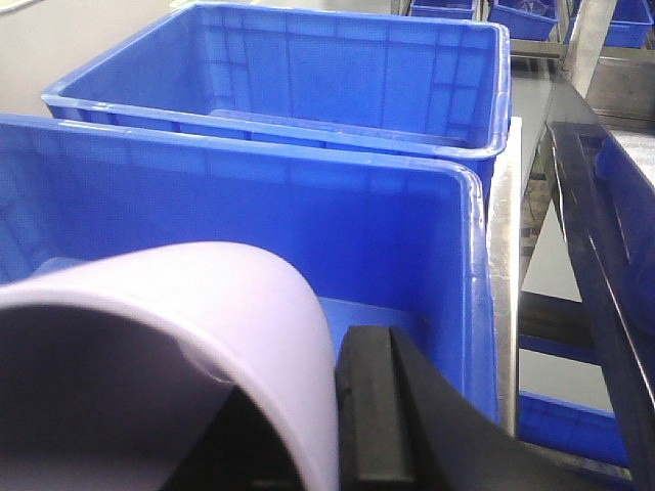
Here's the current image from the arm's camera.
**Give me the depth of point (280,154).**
Approximately 15.5 in.

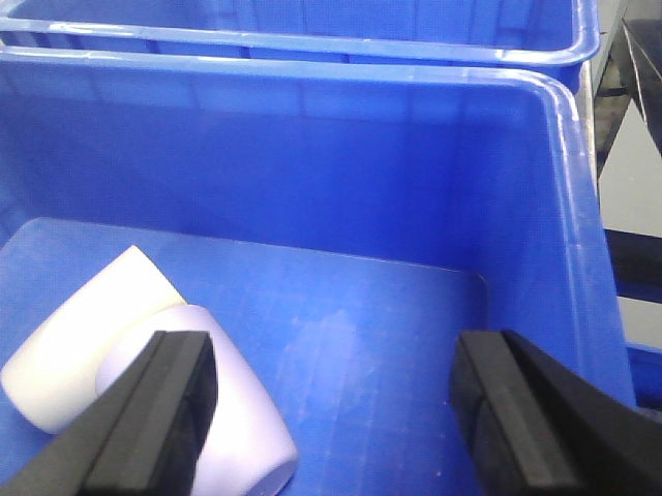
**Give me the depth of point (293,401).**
Approximately 12.9 in.

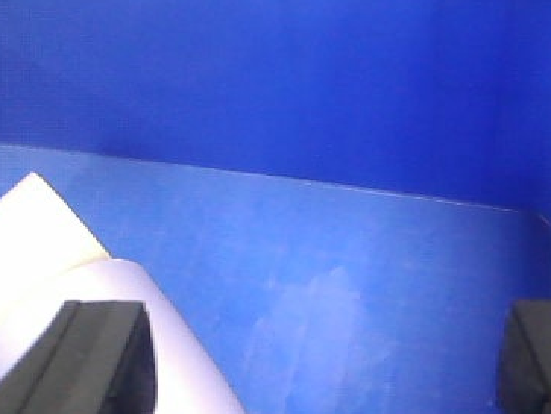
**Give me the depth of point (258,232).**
Approximately 15.3 in.

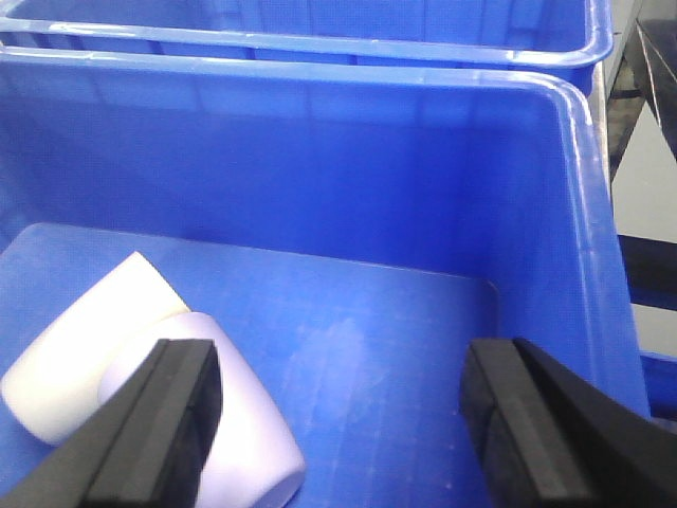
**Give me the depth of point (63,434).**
Approximately 11.7 in.

